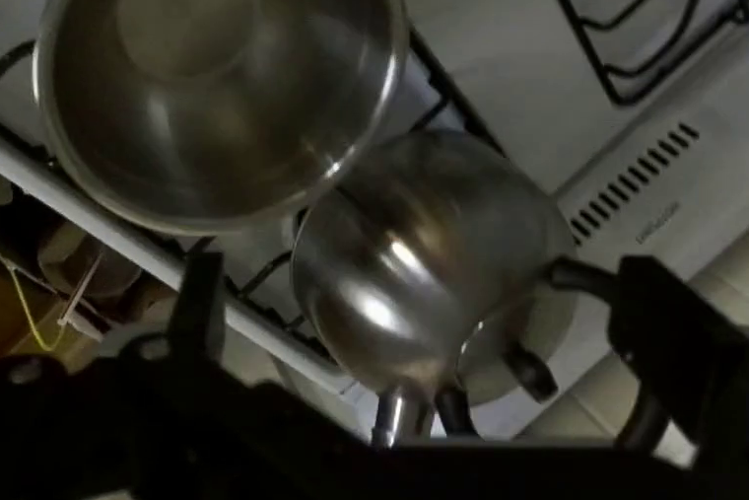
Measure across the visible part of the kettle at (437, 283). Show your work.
Real size ≈ 17.9 cm
Opposite edges: (325, 346), (562, 214)
Apparent size = √((562 - 325)² + (346 - 214)²) = 271 px
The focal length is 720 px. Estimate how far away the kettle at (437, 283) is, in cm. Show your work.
Depth = focal length · real size / apparent size = 720 · 17.9 / 271 = 47.6 cm
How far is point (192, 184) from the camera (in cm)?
39.1
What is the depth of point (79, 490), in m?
0.113
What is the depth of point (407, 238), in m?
0.445
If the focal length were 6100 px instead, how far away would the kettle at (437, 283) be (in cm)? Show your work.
Depth = focal length · real size / apparent size = 6100 · 17.9 / 271 = 402.9 cm
